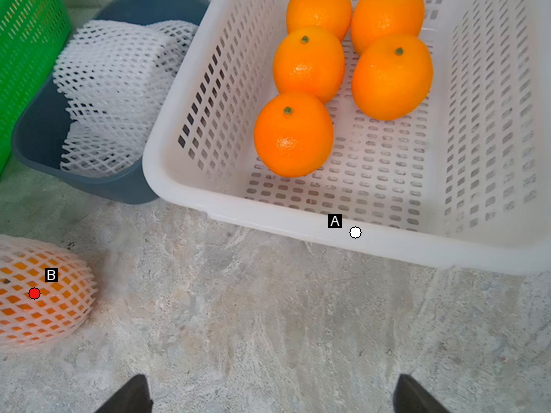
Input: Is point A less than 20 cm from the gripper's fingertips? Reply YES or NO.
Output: YES
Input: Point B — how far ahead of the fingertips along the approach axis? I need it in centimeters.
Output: 11.2 cm.
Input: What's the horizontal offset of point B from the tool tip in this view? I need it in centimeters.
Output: Probably 18.6 cm left.
